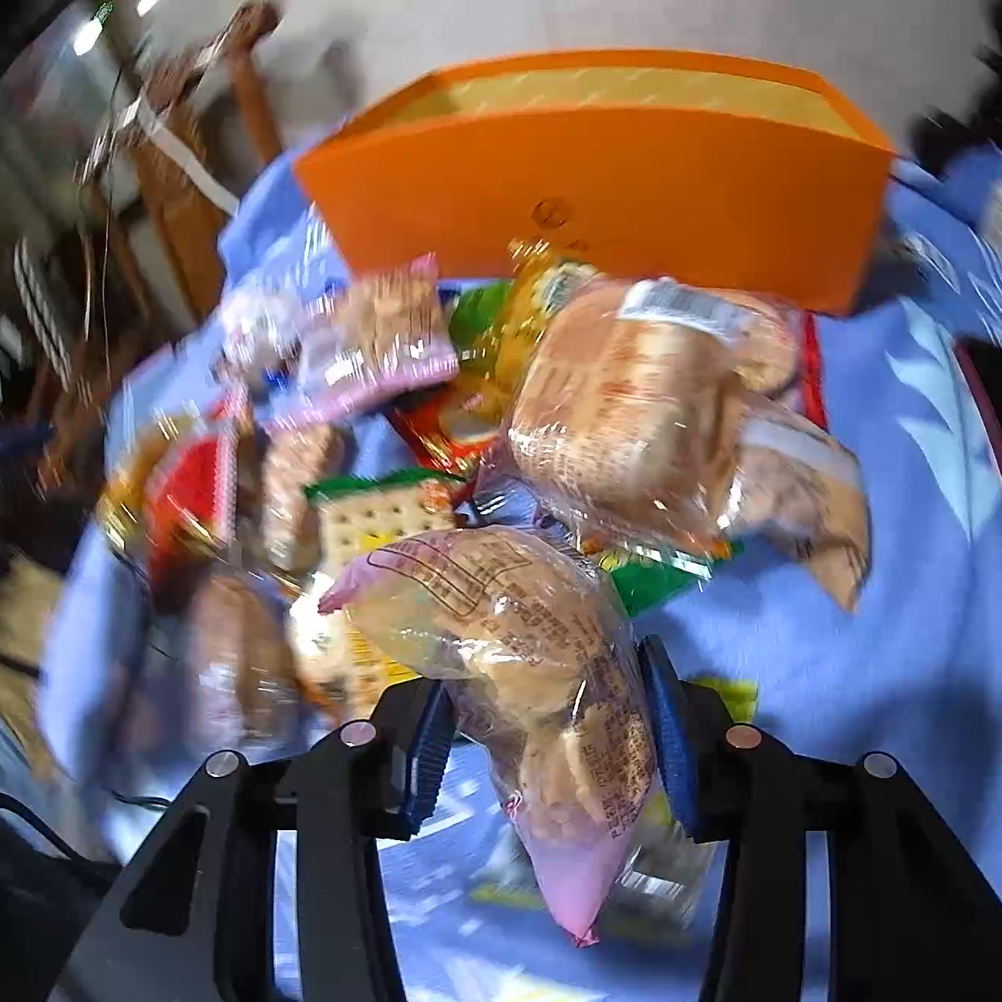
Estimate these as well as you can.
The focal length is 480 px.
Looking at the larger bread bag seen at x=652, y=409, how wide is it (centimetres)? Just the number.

7.3

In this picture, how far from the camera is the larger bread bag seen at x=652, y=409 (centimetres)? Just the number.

12.5

